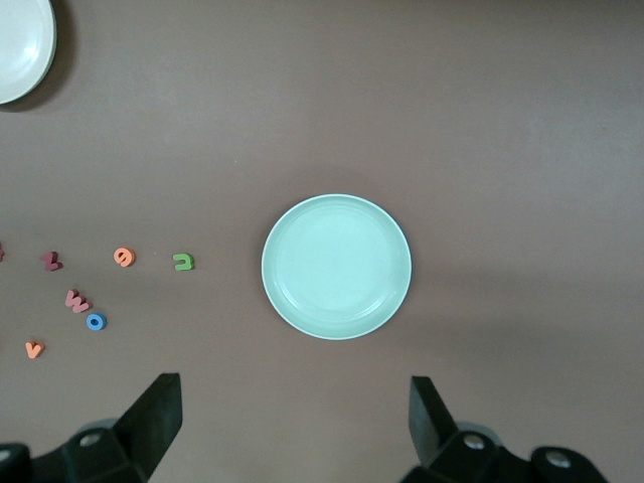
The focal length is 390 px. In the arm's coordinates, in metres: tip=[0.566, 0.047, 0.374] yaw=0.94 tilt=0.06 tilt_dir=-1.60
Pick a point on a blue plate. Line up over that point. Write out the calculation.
Blue plate: at (336, 259)
Where the gripper would land: (327, 245)
Error right in the image: about 0.011 m
Error up in the image: about -0.019 m
Image right, in the arm's axes = (cos(yaw), sin(yaw)) = (cos(0.94), sin(0.94)) = (0.590, 0.808)
Image up, in the arm's axes = (-sin(yaw), cos(yaw)) = (-0.808, 0.590)
Move = error right * image right + error up * image up = 0.011 * (0.590, 0.808) + (-0.019) * (-0.808, 0.590) = (0.022, -0.002) m
Goal = tip + move = (0.566, 0.047) + (0.022, -0.002) = (0.588, 0.045) m
Distance to move = sqrt(0.022^2 + (-0.002)^2) = 0.022 m
Lined up to begin with (within 0.02 m)? 0.022 >= 0.02, so no
